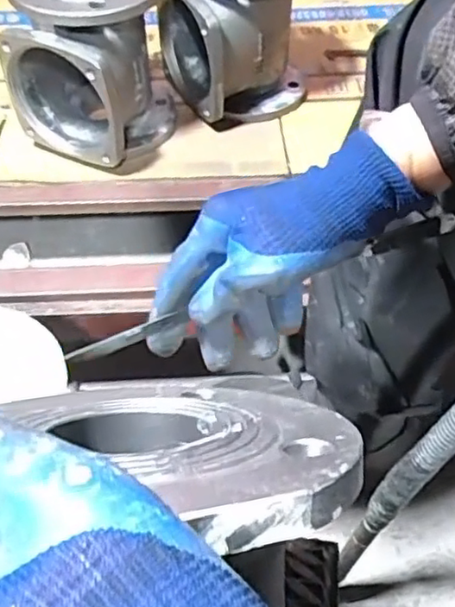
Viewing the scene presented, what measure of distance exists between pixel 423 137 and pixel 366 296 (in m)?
0.20

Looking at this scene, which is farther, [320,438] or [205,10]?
[205,10]

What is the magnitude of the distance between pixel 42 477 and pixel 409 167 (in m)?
0.25

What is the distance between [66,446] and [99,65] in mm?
594

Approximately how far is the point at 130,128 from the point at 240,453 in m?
0.69

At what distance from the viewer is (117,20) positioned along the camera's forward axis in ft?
2.25

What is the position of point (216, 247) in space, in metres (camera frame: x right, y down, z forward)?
(-0.006, -0.033, 0.359)

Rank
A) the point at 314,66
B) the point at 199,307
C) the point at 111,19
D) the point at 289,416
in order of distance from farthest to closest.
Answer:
the point at 314,66, the point at 111,19, the point at 199,307, the point at 289,416

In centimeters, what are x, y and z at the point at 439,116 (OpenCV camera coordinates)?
(11.0, -9.7, 31.6)

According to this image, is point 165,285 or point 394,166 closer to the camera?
point 394,166

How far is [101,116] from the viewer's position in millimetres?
870

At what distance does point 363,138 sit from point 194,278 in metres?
0.12

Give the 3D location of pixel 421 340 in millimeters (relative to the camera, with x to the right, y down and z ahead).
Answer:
(164, 30, 522)

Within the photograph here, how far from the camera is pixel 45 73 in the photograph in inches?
31.49

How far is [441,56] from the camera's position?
0.32 meters

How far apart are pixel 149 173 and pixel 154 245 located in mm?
110

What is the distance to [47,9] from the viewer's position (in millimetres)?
660

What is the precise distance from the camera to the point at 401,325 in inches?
20.02

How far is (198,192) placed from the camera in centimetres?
78.4

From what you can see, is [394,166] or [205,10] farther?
[205,10]

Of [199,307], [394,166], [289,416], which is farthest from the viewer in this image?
[199,307]

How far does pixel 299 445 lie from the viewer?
23.4 centimetres

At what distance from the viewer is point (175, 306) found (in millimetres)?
383
